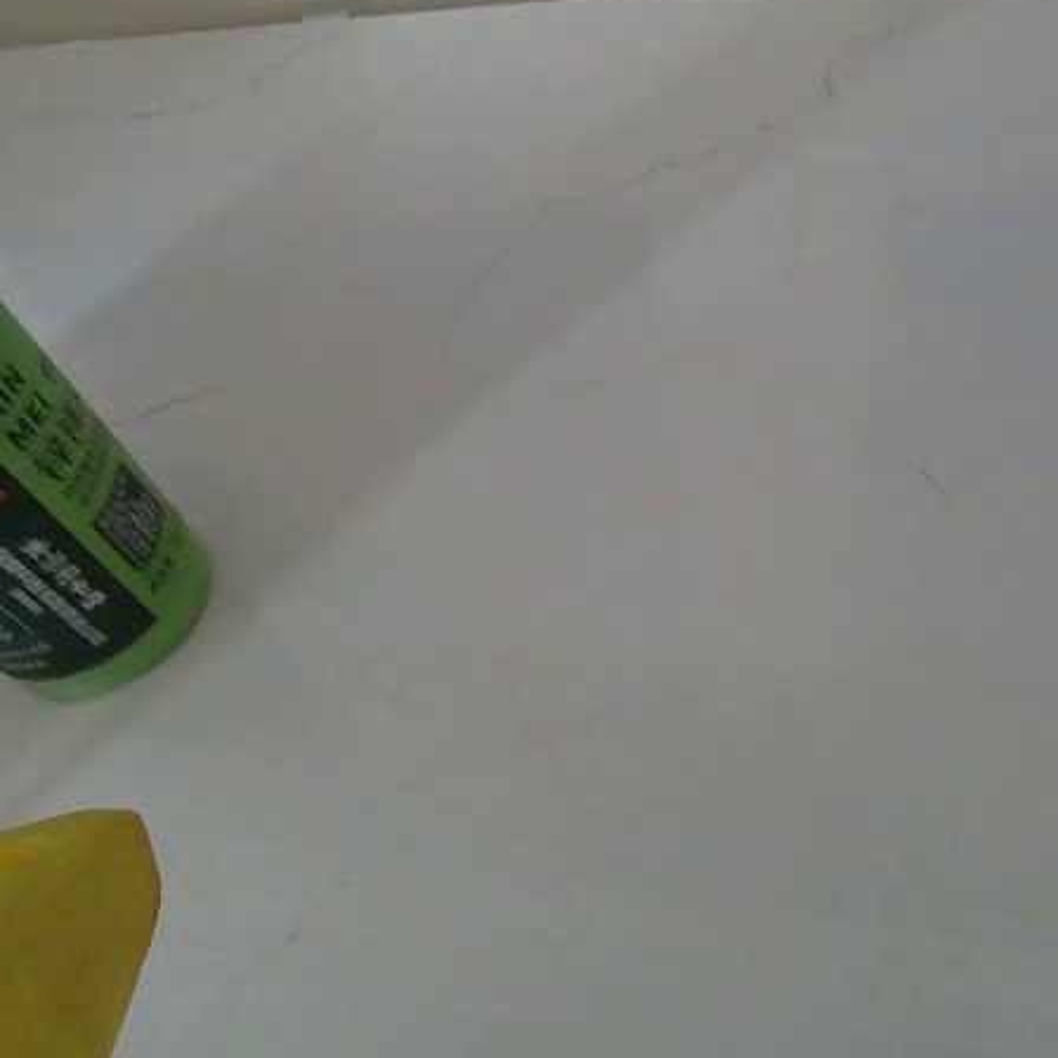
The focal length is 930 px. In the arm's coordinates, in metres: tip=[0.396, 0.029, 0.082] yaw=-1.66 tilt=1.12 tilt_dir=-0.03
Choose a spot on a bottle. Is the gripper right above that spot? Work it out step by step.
Bottle: pixel (15, 508)
Where the gripper would land: (668, 1001)
Gap right in the picture ≈ -0.110 m
Gap up in the picture ≈ 0.072 m
Picture right, in the arm's axes = (cos(yaw), sin(yaw)) = (cos(-1.66), sin(-1.66)) = (-0.089, -0.996)
Picture up, in the arm's axes = (-sin(yaw), cos(yaw)) = (0.996, -0.089)
Move = gap right * picture right + gap up * picture up = -0.110 * (-0.089, -0.996) + 0.072 * (0.996, -0.089) = (0.082, 0.103) m
Target = tip + move = (0.396, 0.029) + (0.082, 0.103) = (0.478, 0.132) m
Distance to move = sqrt(0.082^2 + 0.103^2) = 0.132 m
Lined up (within 0.02 m)? 0.132 >= 0.02, so no
